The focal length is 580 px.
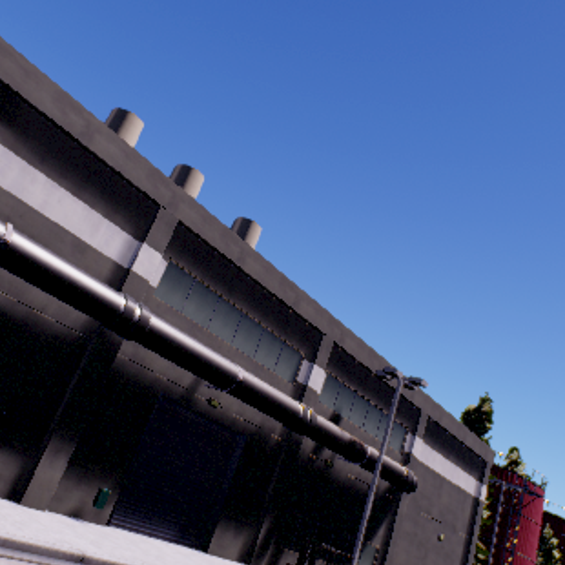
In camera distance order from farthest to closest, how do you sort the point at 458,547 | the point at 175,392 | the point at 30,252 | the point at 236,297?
the point at 458,547, the point at 236,297, the point at 175,392, the point at 30,252

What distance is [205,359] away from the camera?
20.0m

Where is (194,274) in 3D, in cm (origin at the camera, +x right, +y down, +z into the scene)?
(-331, -38, 2136)

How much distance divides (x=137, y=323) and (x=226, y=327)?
5.83 meters

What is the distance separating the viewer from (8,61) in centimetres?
1509

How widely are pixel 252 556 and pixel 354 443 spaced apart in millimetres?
6543

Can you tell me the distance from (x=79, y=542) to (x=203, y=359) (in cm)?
668

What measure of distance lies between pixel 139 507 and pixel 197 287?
7796 millimetres

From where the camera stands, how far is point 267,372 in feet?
81.6

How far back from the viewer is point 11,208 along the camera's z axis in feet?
52.0

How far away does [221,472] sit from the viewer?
77.3ft

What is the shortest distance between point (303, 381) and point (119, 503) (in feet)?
32.4

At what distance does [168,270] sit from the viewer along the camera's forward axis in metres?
20.6

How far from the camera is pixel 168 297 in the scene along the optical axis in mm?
20679

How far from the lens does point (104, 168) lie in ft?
59.3

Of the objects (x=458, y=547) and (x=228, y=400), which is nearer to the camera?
(x=228, y=400)

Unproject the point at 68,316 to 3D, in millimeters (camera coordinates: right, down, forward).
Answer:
(-6577, 974, 17528)

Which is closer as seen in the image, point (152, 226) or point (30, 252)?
point (30, 252)

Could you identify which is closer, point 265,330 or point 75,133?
point 75,133

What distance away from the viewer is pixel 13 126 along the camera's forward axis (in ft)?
51.4

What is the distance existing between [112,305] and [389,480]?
63.4ft

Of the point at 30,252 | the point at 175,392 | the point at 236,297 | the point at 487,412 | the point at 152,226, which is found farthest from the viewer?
the point at 487,412

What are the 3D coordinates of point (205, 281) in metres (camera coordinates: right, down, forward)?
(-2.96, -0.12, 21.82)
